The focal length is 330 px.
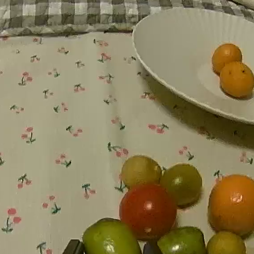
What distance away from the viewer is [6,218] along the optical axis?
211mm

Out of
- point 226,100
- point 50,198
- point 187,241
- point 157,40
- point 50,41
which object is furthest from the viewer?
point 50,41

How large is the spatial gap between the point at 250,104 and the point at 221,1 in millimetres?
190

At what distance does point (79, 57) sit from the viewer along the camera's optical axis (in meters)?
0.36

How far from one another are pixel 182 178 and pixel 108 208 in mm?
55

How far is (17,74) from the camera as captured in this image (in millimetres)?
324

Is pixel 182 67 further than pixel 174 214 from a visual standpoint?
Yes

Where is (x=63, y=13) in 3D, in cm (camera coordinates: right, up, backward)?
(-7.4, 13.8, -37.9)

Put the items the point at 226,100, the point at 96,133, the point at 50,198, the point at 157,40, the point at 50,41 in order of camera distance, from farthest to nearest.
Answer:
the point at 50,41
the point at 157,40
the point at 226,100
the point at 96,133
the point at 50,198

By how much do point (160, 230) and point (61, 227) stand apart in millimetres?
66

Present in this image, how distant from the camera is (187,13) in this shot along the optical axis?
0.39m

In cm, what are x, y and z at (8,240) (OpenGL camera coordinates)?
(-7.8, -7.3, -19.9)

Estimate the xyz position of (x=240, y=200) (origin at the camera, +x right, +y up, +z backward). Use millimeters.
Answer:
(74, -46, -202)

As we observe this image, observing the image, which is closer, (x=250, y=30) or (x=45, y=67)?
(x=45, y=67)

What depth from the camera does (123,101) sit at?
31.1 centimetres

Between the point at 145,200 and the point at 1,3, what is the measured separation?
0.999 feet

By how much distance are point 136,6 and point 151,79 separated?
116mm

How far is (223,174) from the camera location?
0.857ft

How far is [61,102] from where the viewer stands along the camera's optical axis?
29.9 centimetres

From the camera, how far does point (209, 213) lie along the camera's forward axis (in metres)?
0.21

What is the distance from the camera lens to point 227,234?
196mm

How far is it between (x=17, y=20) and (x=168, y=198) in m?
0.28

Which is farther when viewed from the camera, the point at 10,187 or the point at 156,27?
the point at 156,27
